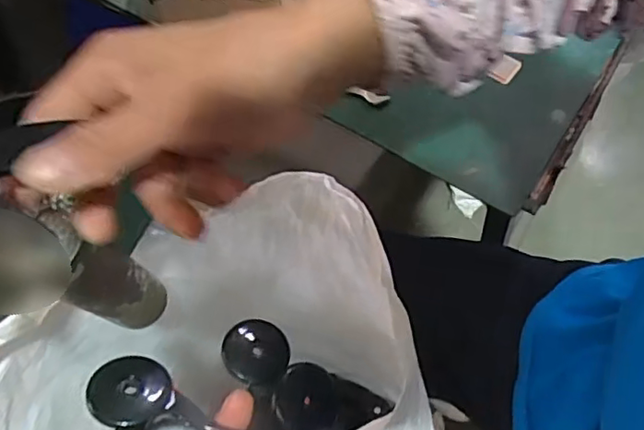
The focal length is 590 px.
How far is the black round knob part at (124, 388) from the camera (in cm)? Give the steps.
Endpoints: (85, 392), (175, 392)
Physical size: about 4.0 cm
Apparent size = 175 - 85 = 90 px
Depth = focal length * physical size / apparent size = 590 * 4.0 / 90 = 26.2 cm
